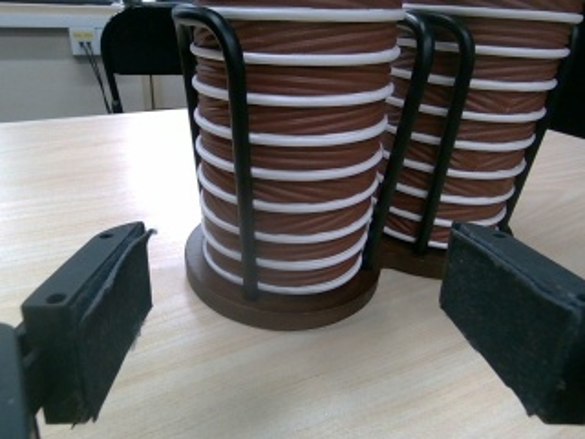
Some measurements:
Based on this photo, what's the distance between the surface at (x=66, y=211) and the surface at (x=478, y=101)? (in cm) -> That's roughly 25.6 centimetres.
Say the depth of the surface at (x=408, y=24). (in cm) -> About 17.0 centimetres.
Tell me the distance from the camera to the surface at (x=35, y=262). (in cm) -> Roughly 20.9 centimetres.
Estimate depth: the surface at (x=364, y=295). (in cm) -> The surface at (x=364, y=295) sits about 19.8 centimetres away.
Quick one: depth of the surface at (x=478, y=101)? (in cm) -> Roughly 19.2 centimetres.
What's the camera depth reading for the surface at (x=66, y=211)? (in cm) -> I'd estimate 26.1 centimetres.
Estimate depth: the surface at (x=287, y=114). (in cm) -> Close to 14.6 centimetres.
